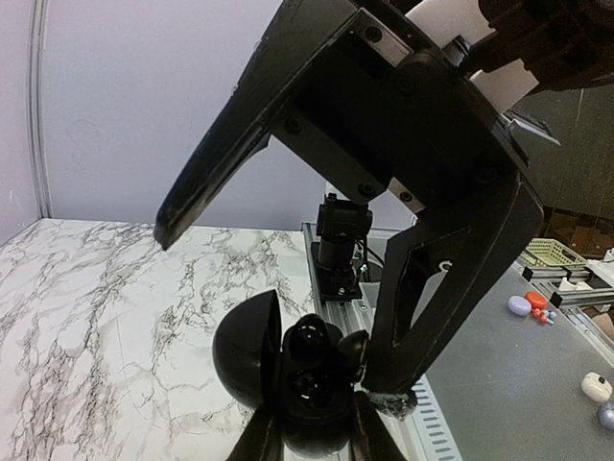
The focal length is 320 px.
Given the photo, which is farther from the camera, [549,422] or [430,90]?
[549,422]

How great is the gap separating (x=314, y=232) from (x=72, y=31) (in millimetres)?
795

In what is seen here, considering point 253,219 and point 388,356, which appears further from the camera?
point 253,219

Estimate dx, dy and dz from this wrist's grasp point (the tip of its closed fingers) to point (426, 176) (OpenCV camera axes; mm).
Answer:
(44, -77, 29)

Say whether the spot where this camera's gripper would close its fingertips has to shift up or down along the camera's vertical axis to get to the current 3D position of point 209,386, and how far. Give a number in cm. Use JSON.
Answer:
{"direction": "down", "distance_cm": 11.2}

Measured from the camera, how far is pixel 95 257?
52.5cm

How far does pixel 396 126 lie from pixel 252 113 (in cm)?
6.6

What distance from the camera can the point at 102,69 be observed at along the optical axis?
58.3cm

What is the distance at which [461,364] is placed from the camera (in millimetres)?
390

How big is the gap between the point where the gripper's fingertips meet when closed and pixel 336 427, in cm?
2.0

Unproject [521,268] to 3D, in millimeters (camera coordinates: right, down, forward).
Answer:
(507, 76, 676)

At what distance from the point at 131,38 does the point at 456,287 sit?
2.649 ft

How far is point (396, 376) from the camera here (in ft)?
0.26

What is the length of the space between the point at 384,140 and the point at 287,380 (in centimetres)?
9.2

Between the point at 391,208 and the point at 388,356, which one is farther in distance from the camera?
the point at 391,208

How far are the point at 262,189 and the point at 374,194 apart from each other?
634 millimetres

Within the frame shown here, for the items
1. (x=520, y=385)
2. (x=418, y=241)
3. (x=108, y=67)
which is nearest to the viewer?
(x=418, y=241)

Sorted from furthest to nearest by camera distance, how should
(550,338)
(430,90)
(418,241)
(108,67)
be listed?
(108,67)
(550,338)
(418,241)
(430,90)

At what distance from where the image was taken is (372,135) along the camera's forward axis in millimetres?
120

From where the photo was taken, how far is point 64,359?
0.30m

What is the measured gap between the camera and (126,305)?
42.1 cm

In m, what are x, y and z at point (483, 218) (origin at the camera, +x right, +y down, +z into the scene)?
(0.054, -0.006, 0.094)

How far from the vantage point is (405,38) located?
92 millimetres

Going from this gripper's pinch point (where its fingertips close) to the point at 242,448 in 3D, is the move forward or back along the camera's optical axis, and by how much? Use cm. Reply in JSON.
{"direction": "back", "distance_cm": 3.1}

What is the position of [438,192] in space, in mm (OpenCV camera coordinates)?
(51, -18, 123)

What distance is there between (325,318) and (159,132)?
554 millimetres

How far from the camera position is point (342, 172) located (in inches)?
5.10
